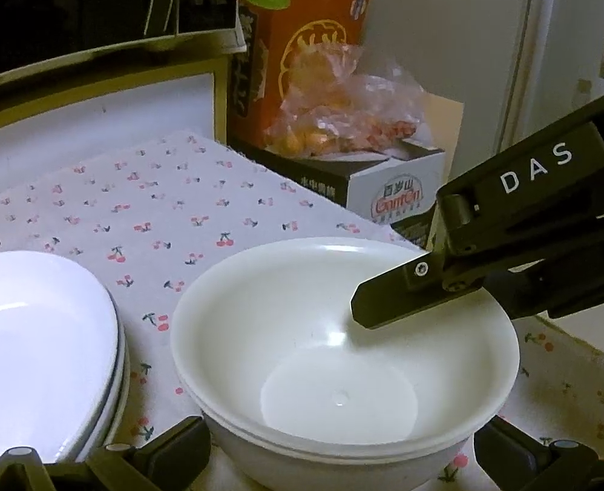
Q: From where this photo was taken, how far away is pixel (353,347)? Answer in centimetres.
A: About 18.2 centimetres from the camera.
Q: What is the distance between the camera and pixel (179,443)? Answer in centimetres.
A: Maybe 11.1 centimetres.
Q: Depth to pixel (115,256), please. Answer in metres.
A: That's 0.288 metres.
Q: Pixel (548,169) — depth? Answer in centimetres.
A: It's 9.7 centimetres away.
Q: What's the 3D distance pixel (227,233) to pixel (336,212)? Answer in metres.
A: Estimated: 0.083 metres.
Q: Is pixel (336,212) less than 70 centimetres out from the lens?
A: Yep.
